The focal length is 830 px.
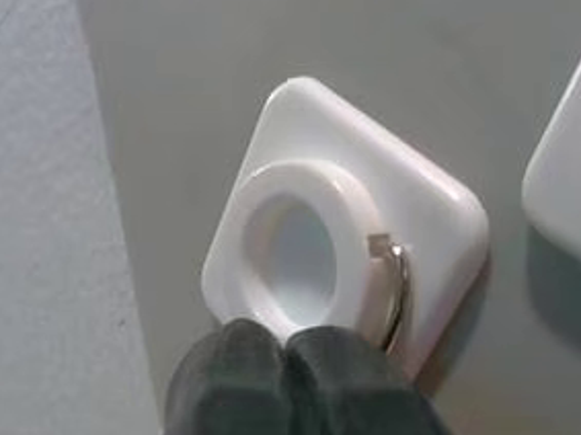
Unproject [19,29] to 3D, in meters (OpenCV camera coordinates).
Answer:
(-0.061, -0.042, 0.187)

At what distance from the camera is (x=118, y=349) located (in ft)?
0.528

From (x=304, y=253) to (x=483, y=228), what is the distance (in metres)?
0.026

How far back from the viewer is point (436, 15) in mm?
106

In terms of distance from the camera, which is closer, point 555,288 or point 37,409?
point 555,288

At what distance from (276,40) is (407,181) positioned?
3.4cm

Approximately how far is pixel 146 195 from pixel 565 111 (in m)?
0.084

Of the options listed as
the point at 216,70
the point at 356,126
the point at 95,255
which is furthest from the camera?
the point at 95,255

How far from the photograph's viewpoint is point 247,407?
7.0cm

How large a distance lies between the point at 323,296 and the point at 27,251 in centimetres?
9.8

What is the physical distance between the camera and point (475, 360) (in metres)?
0.104

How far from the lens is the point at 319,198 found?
111 mm

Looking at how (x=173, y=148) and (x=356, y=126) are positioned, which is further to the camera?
(x=173, y=148)

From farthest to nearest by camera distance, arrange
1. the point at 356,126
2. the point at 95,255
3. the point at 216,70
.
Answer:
the point at 95,255
the point at 216,70
the point at 356,126

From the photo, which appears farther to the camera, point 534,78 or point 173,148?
point 173,148

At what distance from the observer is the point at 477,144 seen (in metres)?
0.102

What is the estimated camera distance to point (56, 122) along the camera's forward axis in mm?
176

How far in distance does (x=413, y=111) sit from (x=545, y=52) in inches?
0.72

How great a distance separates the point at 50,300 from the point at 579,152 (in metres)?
0.127

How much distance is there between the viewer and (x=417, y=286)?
0.105 metres

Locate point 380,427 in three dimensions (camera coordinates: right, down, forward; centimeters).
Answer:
(0.8, 1.8, 7.0)

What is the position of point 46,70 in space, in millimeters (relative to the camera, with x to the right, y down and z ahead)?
(-53, -31, 179)

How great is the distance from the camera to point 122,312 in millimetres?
159
